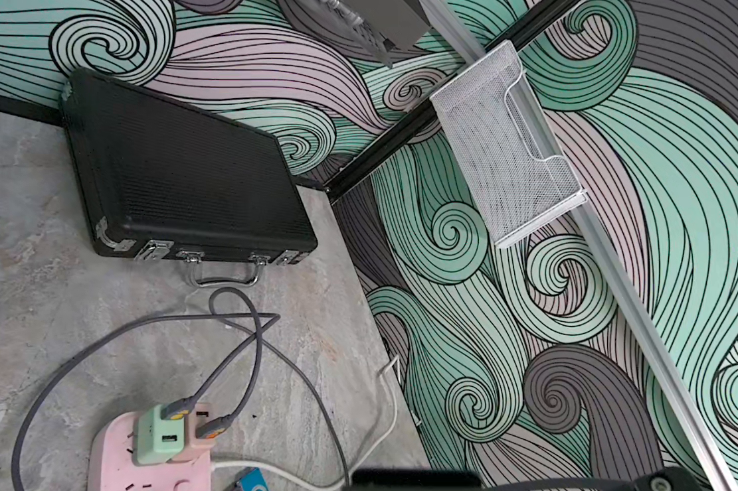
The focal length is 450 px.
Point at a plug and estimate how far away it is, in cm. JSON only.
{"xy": [157, 435], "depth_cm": 38.1}
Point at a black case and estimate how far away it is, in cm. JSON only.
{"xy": [188, 189], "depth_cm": 54.4}
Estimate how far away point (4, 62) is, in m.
0.480
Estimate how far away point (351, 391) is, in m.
0.699
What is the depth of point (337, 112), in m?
0.790
